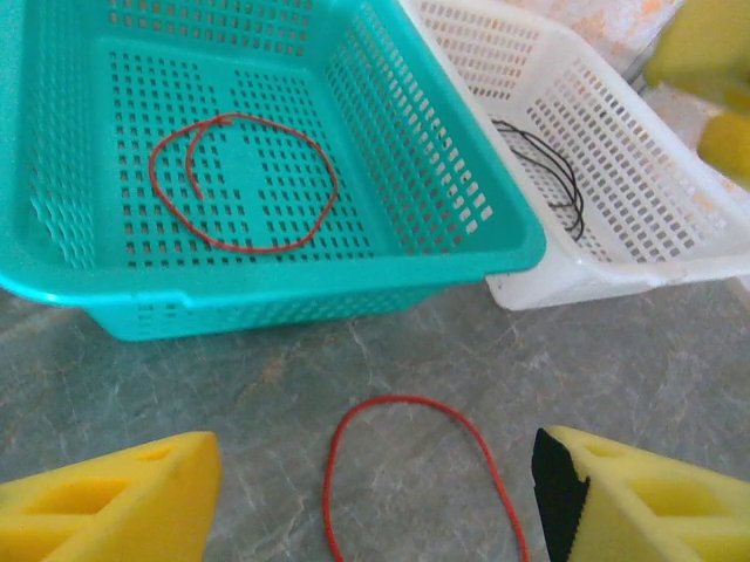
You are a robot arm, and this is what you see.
<question>Is the teal basket at (106, 76) sitting left or right of the fingertips?</question>
<answer>left</answer>
<question>In its own camera frame, must the tool tip rise or drop to point straight at the teal basket at (106, 76)?</question>
<answer>up</answer>
<question>At what distance from the camera does the teal basket at (106, 76) appear? No need to be exact.</question>
<answer>around 35 cm</answer>
